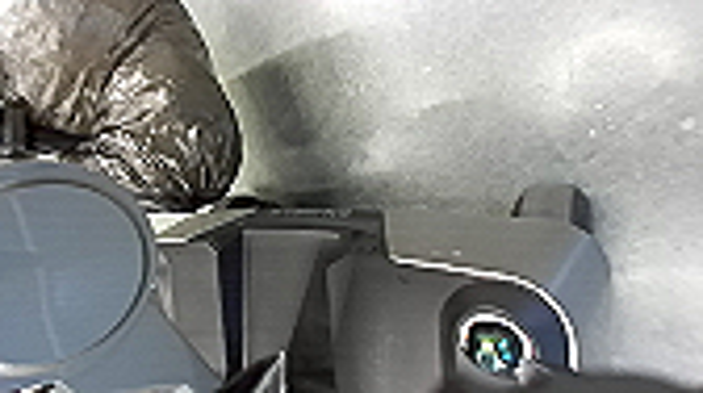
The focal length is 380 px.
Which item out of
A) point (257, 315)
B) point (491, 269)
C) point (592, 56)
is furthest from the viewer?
point (257, 315)

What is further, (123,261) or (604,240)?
(604,240)

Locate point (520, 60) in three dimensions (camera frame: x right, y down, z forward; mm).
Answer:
(224, -179, 494)

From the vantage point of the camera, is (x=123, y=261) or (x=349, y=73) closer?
(x=123, y=261)

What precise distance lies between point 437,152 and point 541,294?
0.33 metres

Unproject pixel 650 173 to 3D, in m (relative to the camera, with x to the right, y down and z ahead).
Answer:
(0.353, -0.027, 0.443)

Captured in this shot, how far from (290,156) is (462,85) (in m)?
0.35

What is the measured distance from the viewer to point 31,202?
23.3 centimetres

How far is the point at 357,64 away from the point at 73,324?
519mm

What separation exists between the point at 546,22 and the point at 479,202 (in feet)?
0.82

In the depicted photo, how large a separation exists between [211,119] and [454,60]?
0.35m

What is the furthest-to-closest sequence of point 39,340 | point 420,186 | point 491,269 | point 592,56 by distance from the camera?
point 420,186, point 592,56, point 491,269, point 39,340

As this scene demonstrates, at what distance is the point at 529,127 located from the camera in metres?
0.51

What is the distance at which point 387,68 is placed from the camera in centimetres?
59.6

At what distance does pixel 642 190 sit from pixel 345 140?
1.401 feet

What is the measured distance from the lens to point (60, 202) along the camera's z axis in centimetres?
24.5

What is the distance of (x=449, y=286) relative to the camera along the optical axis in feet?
1.05

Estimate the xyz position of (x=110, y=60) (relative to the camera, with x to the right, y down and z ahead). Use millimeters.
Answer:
(-305, -174, 481)

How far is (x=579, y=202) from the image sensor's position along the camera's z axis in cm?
42.4

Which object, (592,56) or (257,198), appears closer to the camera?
(592,56)

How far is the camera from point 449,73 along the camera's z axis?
54.6 centimetres

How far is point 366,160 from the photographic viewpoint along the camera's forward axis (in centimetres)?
65.2

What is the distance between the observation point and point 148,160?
1.629ft
